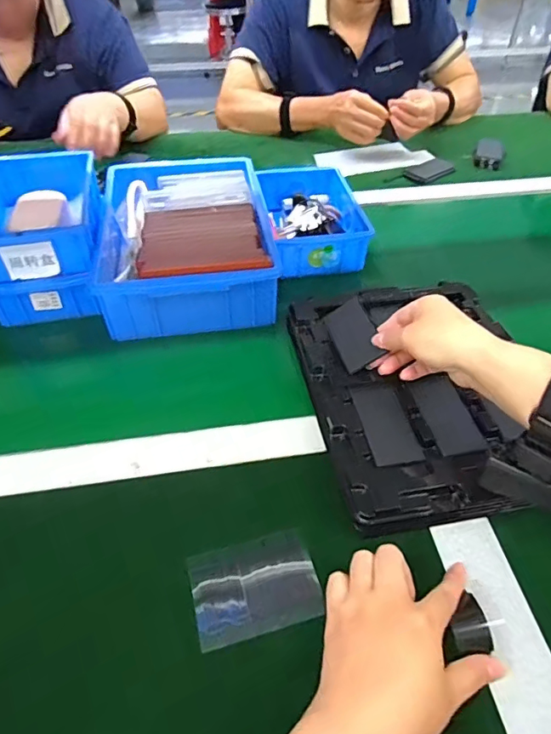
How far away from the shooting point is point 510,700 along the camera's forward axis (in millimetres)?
330

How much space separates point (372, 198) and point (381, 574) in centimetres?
67.1

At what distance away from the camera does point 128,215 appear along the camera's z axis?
64.8cm

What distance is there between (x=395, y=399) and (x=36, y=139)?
3.021 ft

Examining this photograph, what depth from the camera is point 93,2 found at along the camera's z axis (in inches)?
36.08

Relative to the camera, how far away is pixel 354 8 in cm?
96.2

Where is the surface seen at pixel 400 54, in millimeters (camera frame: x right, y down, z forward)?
(268, -668, 1022)

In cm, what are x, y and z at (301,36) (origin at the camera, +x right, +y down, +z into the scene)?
(5.3, -67.7, 97.7)

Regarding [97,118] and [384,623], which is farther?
[97,118]

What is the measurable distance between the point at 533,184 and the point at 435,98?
23.2cm

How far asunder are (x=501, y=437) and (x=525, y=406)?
0.10m

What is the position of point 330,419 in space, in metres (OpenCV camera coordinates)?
(0.050, 0.048, 0.452)

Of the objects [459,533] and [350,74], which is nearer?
[459,533]

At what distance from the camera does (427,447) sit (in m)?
0.43

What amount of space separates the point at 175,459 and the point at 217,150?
2.351ft

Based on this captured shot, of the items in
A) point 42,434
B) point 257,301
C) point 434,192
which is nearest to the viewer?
point 257,301

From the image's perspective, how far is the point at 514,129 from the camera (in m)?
0.98

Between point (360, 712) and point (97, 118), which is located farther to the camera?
point (97, 118)

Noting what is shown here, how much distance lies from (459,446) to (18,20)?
990mm

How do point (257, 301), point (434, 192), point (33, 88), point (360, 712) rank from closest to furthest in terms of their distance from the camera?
point (360, 712) < point (257, 301) < point (434, 192) < point (33, 88)

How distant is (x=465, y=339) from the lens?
0.38 metres

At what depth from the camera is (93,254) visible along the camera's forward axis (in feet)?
1.79

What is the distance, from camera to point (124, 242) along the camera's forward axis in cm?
64.5
